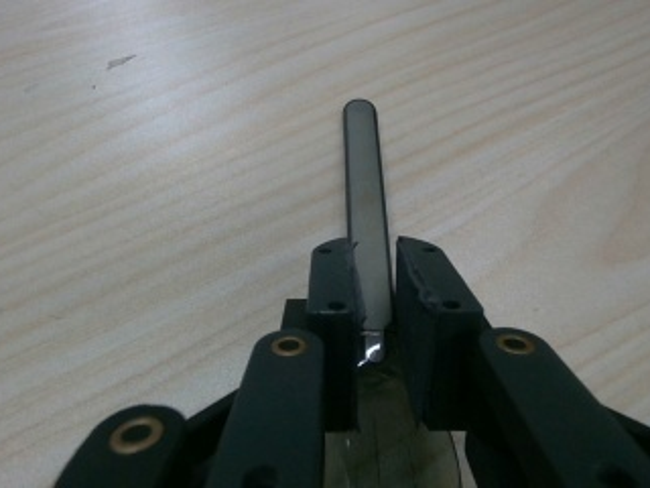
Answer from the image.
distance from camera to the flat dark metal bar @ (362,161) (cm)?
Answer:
~13.4 centimetres
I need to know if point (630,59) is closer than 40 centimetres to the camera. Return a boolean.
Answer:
true
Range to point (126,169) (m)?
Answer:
~0.142 metres
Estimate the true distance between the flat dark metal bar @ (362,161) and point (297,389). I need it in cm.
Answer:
~8.7 centimetres
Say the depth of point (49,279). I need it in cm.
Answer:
~12.3 centimetres
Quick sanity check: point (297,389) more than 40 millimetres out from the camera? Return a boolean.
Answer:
true
